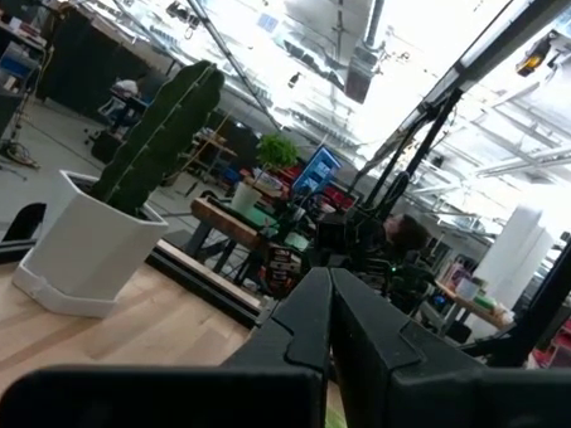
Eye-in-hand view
Determine whether pixel <63, 76> is positioned at a distance of less than 8.7ft from the camera.
Answer: No.
Pixel <566, 209> is how far from the camera? A rough figure will do.
Answer: About 14ft.
What distance separates pixel <513, 72> from the camera? A rough figure will do.
Answer: About 11ft.
